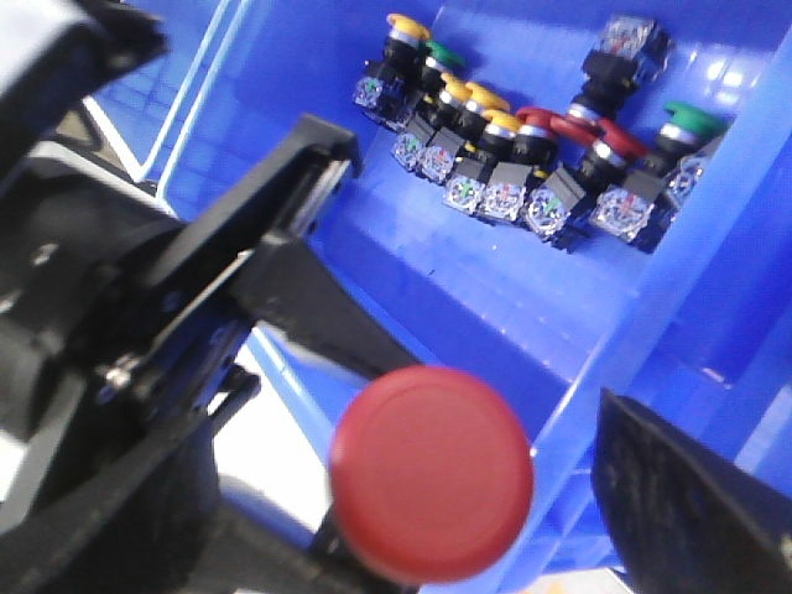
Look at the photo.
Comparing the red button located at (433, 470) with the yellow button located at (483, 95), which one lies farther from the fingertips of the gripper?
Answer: the yellow button
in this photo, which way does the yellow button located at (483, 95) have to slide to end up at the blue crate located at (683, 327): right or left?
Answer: right
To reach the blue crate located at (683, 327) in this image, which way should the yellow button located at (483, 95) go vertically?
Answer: down
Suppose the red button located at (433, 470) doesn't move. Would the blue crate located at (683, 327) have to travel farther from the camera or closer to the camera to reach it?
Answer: closer
